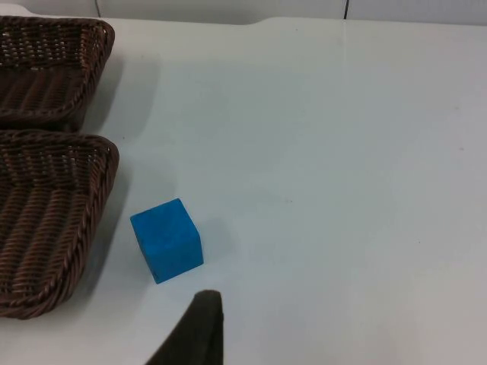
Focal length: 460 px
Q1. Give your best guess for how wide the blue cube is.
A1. It measures about 5.1 cm.

